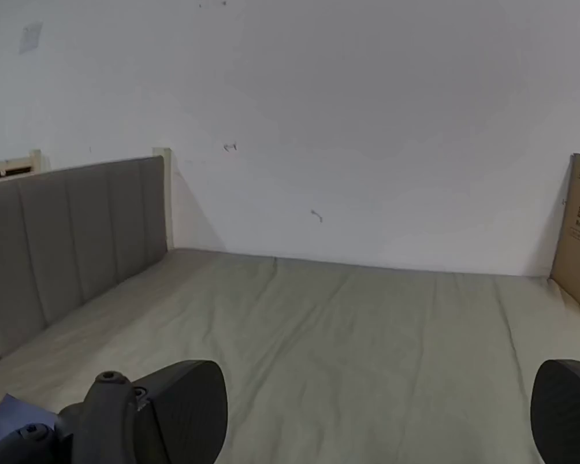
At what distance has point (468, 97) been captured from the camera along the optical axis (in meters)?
0.921

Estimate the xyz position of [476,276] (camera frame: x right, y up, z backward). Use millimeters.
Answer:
(655, -167, -1027)

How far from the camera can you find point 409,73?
0.954 metres

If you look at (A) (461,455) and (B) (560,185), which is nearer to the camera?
(A) (461,455)

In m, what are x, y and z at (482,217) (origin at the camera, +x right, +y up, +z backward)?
(0.668, 0.048, -1.011)

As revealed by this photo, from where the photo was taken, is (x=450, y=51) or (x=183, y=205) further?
(x=183, y=205)

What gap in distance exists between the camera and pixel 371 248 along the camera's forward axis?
3.727 feet

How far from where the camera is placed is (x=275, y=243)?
121.9 cm

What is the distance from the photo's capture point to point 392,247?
3.664 feet

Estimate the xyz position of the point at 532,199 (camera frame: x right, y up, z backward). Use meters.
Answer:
(0.859, 0.116, -0.944)

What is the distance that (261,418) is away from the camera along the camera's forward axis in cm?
48.5

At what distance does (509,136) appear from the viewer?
0.914m

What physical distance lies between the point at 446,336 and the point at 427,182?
553mm

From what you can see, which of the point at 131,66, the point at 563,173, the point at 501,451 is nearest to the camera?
the point at 501,451

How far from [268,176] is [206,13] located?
68.4cm

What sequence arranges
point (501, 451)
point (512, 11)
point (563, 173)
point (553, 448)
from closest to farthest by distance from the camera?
point (553, 448)
point (501, 451)
point (512, 11)
point (563, 173)

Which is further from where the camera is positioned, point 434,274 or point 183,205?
point 183,205

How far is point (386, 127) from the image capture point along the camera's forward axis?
40.15 inches

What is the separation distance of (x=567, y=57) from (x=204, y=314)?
4.776ft

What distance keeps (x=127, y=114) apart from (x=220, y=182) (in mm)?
519

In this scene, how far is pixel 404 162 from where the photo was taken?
1035 mm

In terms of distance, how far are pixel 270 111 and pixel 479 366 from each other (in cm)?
99.7

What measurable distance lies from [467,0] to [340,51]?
0.495 m
